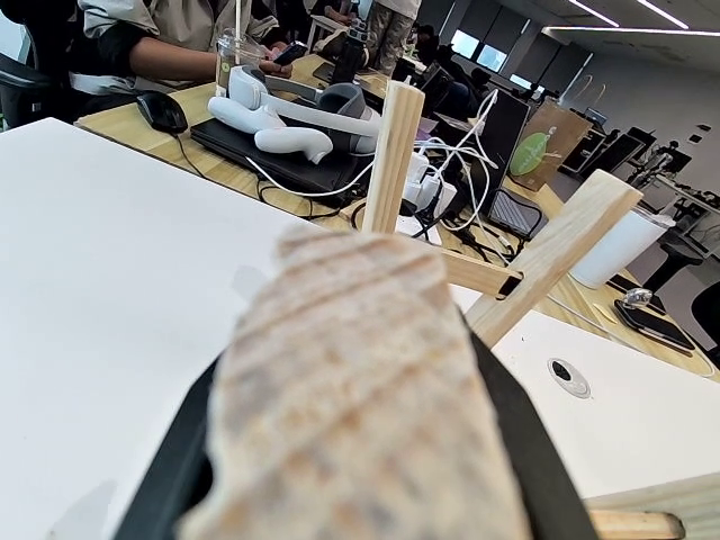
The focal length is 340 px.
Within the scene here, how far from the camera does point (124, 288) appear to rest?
0.29 metres

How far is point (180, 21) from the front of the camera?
0.85 metres

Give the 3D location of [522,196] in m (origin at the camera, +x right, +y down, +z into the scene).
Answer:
(0.550, -0.277, 1.138)

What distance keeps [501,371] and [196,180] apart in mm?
480

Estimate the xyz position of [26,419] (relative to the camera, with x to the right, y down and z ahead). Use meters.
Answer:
(-0.197, 0.084, 0.201)

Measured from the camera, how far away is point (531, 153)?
121.2 cm

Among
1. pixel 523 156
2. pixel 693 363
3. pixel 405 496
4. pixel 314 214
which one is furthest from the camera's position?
pixel 523 156

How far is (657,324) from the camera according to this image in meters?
0.67

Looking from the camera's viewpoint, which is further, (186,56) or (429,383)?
(186,56)

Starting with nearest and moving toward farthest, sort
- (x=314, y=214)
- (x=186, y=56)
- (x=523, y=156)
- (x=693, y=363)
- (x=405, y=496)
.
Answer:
(x=405, y=496), (x=314, y=214), (x=693, y=363), (x=186, y=56), (x=523, y=156)

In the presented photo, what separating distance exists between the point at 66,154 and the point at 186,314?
27.0 centimetres

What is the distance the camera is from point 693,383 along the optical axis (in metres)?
0.56

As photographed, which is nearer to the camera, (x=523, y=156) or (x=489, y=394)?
(x=489, y=394)

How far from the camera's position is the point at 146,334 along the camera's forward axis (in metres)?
0.27

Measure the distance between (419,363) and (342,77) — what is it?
1.36m

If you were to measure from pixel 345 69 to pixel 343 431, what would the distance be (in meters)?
1.37

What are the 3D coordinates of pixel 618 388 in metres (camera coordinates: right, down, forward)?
(0.355, 0.149, 0.466)

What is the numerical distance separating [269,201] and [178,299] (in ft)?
0.78

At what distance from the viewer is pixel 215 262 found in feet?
1.17

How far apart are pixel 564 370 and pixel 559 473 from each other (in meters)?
0.47

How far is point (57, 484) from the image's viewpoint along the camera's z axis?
0.608 feet

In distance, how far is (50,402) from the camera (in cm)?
21.2

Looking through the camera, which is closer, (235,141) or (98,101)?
(235,141)
